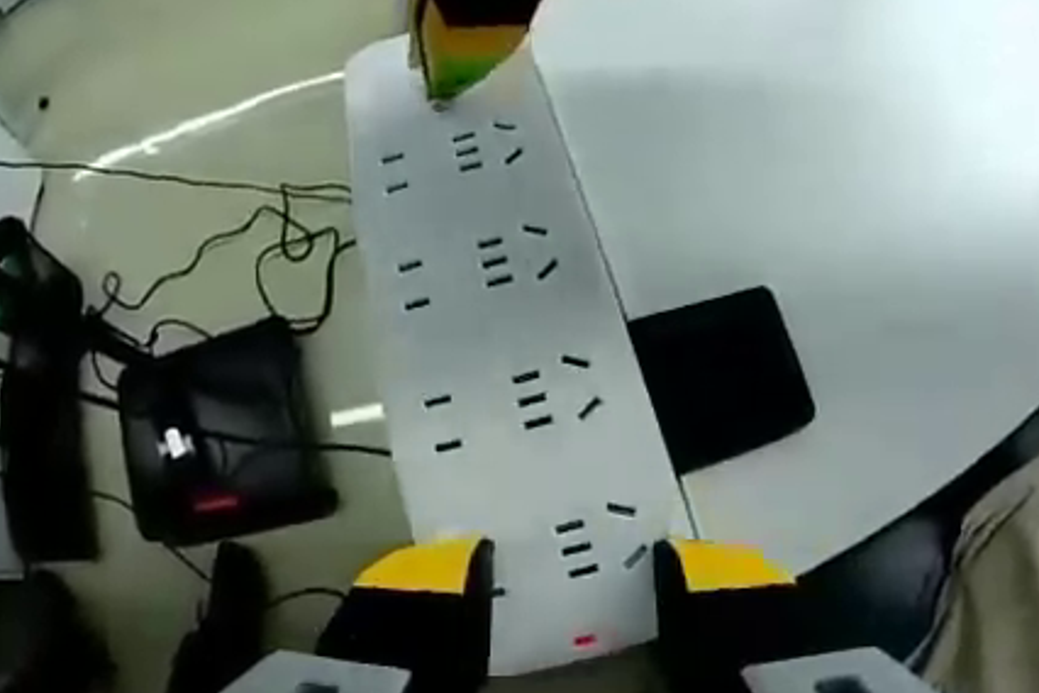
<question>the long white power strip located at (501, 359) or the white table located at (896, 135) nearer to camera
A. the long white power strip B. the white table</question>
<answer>A. the long white power strip</answer>
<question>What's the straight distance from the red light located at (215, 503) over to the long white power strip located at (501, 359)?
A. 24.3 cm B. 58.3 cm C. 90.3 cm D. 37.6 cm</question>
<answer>C. 90.3 cm</answer>
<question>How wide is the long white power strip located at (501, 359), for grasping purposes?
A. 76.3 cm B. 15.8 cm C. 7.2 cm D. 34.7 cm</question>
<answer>C. 7.2 cm</answer>
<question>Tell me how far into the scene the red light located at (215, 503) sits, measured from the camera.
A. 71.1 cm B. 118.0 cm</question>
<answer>A. 71.1 cm</answer>
